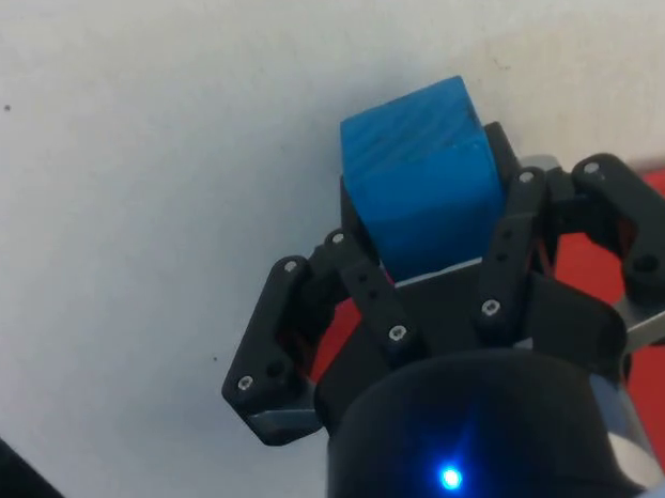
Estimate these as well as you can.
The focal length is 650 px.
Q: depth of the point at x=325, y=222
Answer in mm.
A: About 348 millimeters.
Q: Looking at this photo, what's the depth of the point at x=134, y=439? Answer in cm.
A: About 45.7 centimeters.
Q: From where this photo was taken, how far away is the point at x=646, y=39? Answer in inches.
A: About 11.4 inches.
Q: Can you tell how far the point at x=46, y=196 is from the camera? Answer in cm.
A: About 34.2 centimeters.
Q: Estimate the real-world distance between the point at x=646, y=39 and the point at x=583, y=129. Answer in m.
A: About 0.047 meters.
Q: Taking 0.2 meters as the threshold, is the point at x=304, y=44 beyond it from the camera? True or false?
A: True.
